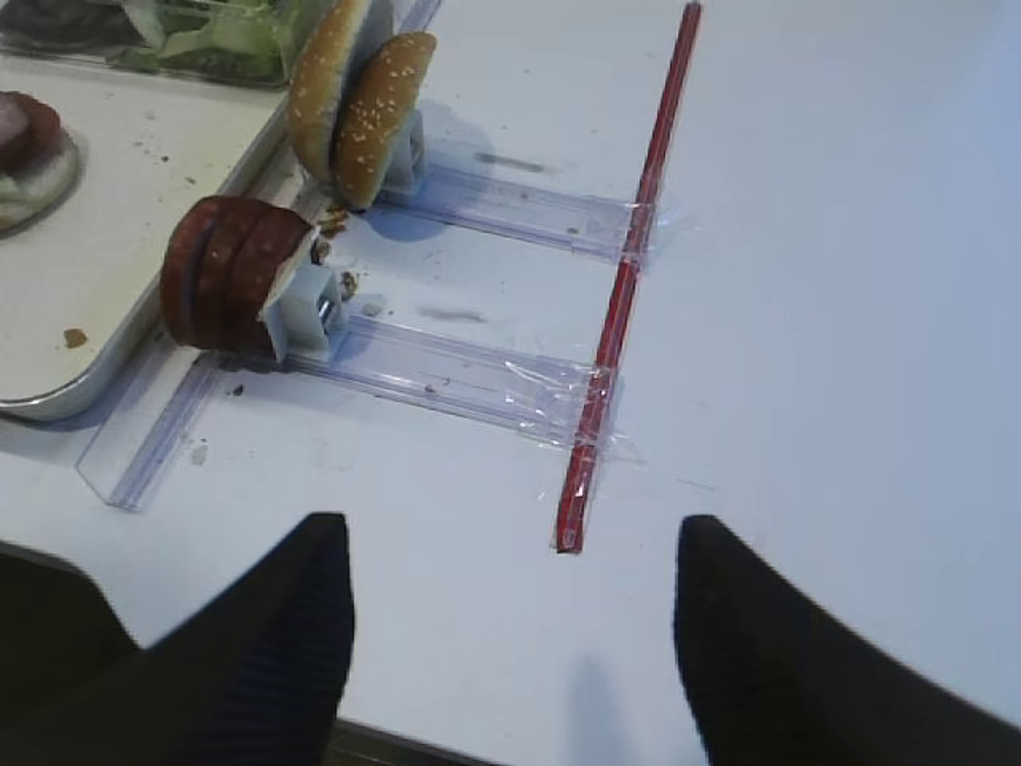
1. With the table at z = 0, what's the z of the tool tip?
Around 6.6 in.
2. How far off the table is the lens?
Around 11.1 in.
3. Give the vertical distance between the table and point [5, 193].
Around 0.9 in.
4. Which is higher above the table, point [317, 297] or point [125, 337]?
Point [317, 297].
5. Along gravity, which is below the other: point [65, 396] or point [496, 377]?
Point [496, 377].
